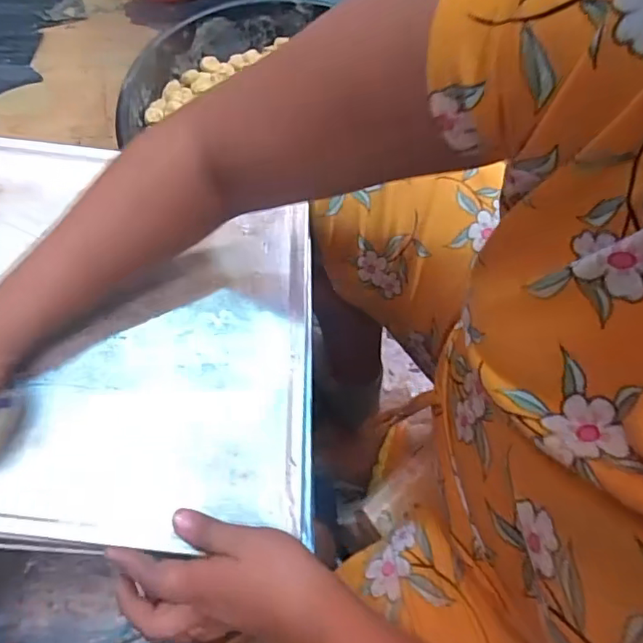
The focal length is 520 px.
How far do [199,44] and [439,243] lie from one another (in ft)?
2.200

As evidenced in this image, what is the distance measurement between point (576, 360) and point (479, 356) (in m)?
0.058

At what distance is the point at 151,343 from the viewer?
1.375ft

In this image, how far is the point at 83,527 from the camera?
362 millimetres

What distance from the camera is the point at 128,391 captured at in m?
0.400

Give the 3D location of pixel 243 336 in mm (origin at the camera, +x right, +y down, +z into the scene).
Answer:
(-71, 10, 442)

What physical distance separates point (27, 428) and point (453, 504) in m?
0.313

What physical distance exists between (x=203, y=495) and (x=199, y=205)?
0.213 meters

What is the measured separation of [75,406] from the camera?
38.5 cm

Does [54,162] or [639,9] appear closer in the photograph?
[639,9]

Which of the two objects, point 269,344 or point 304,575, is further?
point 269,344

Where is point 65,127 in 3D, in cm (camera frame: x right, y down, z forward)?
(-49.5, -37.4, 88.5)

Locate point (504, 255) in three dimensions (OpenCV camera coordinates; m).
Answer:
(0.087, -0.037, 0.291)

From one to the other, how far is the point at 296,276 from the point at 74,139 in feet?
2.277

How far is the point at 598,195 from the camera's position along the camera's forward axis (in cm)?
22.8

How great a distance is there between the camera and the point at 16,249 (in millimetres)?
409

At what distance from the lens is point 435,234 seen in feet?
1.634

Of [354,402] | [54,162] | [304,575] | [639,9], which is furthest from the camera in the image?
[354,402]

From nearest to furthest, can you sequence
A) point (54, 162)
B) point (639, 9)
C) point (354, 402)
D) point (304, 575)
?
point (639, 9) < point (304, 575) < point (54, 162) < point (354, 402)

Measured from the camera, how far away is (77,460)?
1.232 feet

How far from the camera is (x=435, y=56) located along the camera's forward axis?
0.221m

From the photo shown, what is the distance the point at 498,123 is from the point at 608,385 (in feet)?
0.394
